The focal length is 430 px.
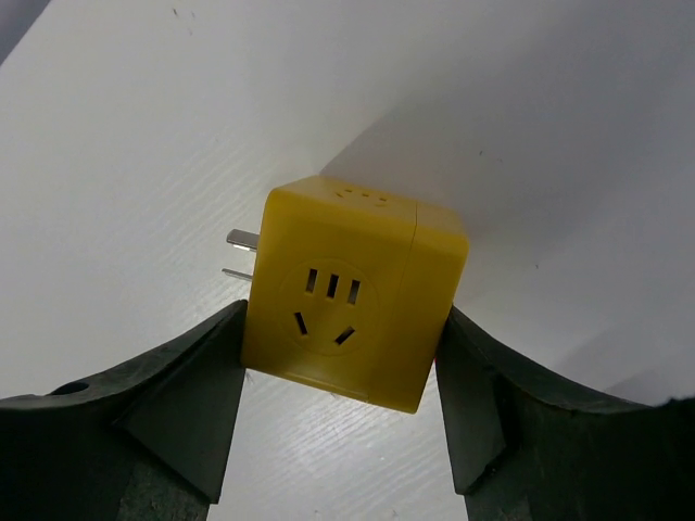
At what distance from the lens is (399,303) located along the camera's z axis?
118 mm

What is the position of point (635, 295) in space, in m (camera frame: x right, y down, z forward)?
(0.108, 0.014, 0.163)

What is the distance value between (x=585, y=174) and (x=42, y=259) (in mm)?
239

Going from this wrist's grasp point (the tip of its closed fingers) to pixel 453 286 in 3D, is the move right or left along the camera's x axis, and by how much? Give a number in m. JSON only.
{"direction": "right", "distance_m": 0.032}

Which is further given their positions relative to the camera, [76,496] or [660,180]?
[660,180]

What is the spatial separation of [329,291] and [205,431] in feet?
0.15

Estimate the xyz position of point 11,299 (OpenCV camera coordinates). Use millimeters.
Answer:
(-171, 20, 209)

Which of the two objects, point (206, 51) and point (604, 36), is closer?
point (604, 36)

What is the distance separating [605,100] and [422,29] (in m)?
0.07

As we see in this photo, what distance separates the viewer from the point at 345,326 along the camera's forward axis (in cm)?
12.1

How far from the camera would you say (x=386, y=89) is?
0.16 meters

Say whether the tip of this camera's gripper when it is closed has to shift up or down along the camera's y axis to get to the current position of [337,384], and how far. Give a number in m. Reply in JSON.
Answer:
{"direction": "down", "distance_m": 0.019}

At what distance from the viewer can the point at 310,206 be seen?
0.381ft

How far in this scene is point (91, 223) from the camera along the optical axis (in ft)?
0.62

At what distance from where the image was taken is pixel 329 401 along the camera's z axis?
0.20 m

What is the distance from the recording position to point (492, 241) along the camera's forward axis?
6.53 inches

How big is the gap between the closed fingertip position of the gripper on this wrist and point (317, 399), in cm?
6.8

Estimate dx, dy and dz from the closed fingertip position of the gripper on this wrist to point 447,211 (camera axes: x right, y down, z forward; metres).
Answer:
(0.039, -0.036, 0.009)

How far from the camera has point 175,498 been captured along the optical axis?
0.09 metres

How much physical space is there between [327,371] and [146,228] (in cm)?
11.5

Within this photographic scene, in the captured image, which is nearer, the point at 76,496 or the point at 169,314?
the point at 76,496

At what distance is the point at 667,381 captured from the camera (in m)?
0.17

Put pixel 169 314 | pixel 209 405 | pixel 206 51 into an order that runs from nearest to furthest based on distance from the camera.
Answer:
pixel 209 405, pixel 206 51, pixel 169 314

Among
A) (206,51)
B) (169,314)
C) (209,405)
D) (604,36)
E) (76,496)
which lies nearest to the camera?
(76,496)

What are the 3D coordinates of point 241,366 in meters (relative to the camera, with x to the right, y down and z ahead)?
(-0.036, 0.034, 0.134)

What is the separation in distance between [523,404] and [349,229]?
63mm

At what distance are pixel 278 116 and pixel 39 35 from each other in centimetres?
10.4
